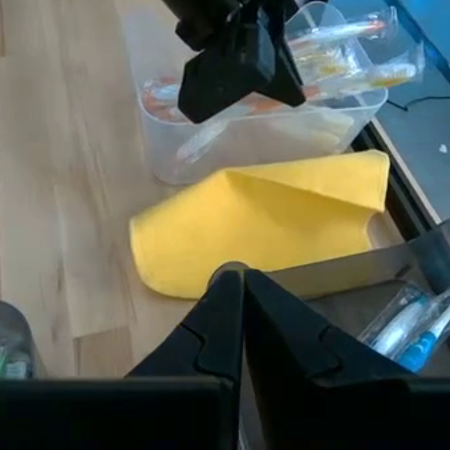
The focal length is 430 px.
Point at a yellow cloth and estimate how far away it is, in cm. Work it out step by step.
Position in the image: (264, 225)
Opposite edges: (133, 254), (386, 184)
Apparent size = √((386 - 133)² + (254 - 184)²) = 263 px
Physical size ≈ 20.4 cm
Depth = focal length × physical size / apparent size = 430 × 20.4 / 263 = 33.4 cm
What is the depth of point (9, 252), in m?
0.316
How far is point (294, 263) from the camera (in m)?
0.333
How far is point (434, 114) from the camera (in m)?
1.816
